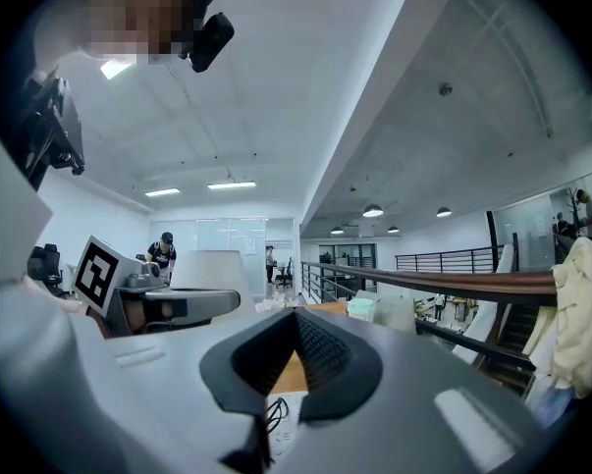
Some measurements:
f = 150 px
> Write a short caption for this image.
Gripper's view of an upper-level workspace
> Let me know the depth of the point at (262,184). Round it.
14 feet
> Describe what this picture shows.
A wide-angle view from a gripper shows a bright indoor workspace with a railing beside a stairway, ceiling lights, and a few people in the background.
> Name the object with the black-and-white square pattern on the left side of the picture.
A fiducial marker tag
> How far is the point at (188,235) from me, looking through this camera? Round it.
14 feet
> If I'm looking through this camera, how far away is the point at (403,149)? Round it.
8 feet
> Guess how far the point at (224,180) is from the lens. Round it.
14 feet
